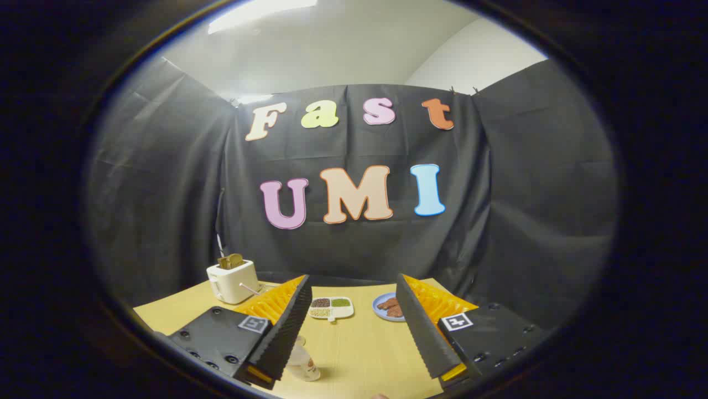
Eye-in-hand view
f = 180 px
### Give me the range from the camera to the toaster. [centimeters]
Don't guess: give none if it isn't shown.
47.8 centimeters

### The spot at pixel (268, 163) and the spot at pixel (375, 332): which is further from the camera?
The spot at pixel (268, 163)

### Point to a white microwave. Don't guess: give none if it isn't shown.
none

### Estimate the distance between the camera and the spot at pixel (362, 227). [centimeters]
89.8 centimeters

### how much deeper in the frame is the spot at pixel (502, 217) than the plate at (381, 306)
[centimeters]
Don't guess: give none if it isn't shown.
18.7 centimeters

